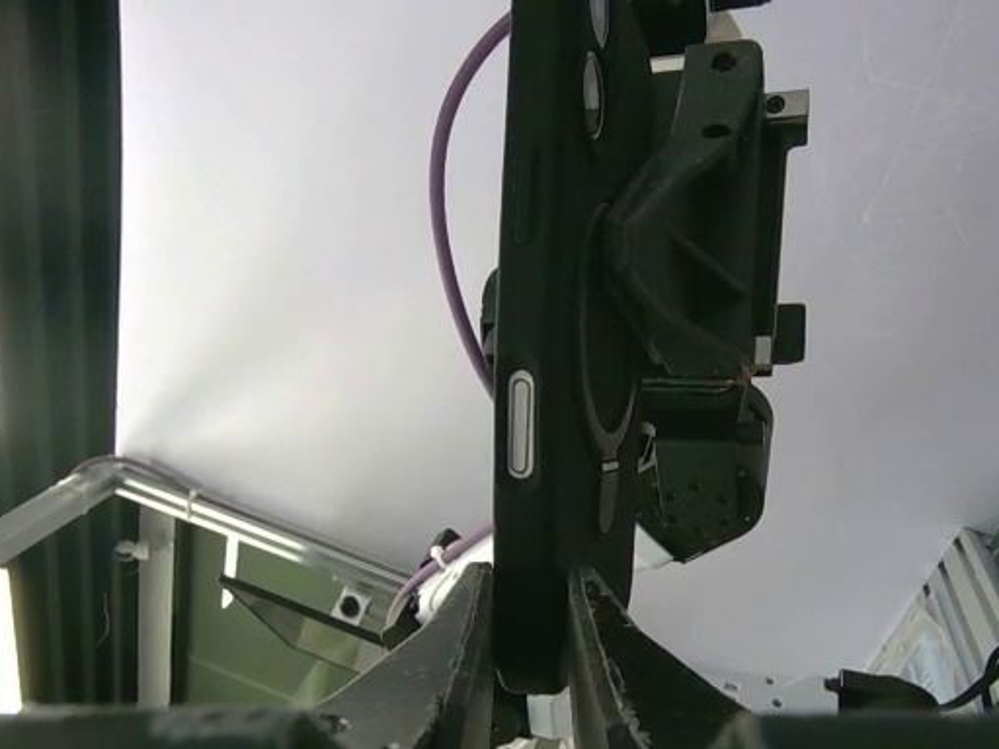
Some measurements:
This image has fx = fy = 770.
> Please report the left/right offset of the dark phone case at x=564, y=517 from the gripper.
7mm right.
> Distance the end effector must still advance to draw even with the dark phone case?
12mm.
